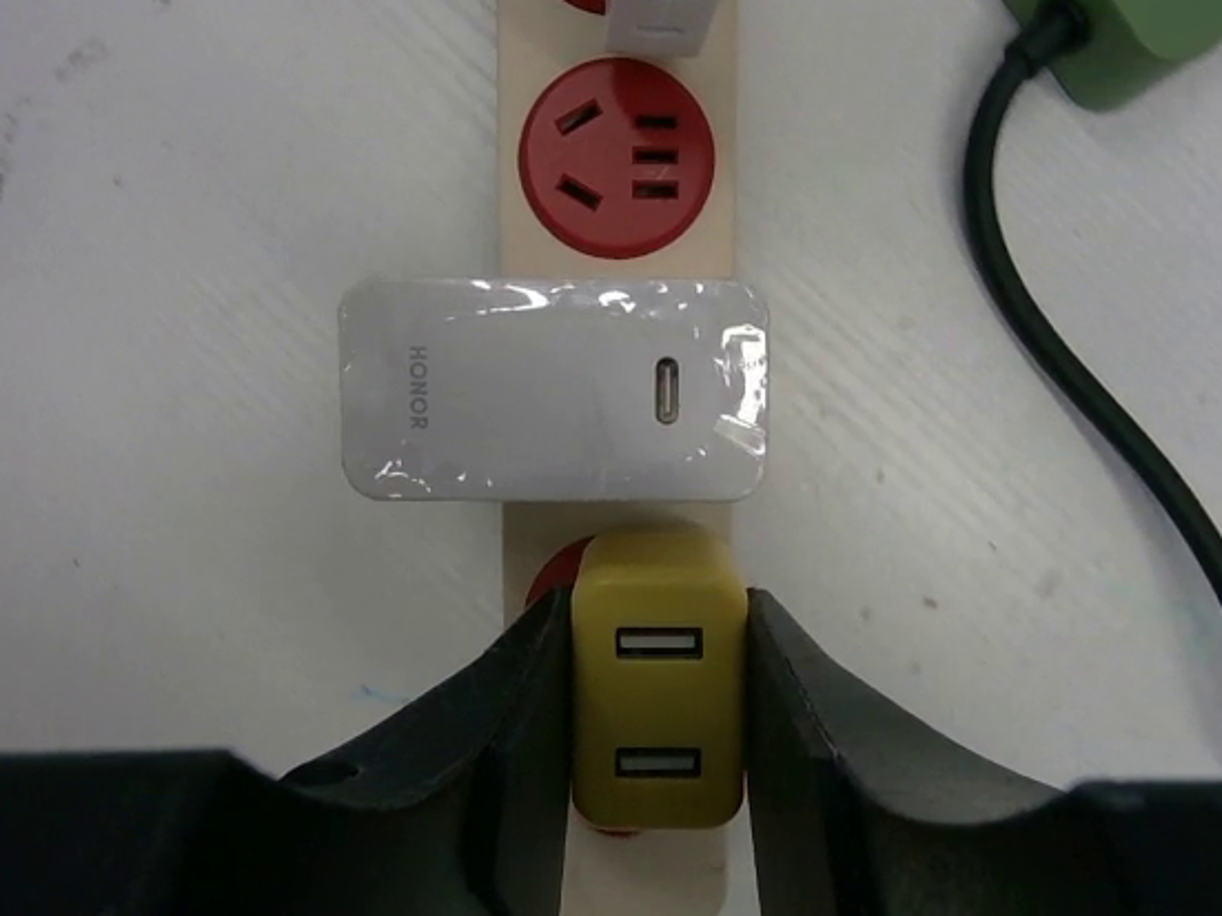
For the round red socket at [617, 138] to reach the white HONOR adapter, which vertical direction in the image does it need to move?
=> Down
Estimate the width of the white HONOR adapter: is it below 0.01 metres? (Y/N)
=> N
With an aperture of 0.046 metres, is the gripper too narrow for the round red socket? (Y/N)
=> N
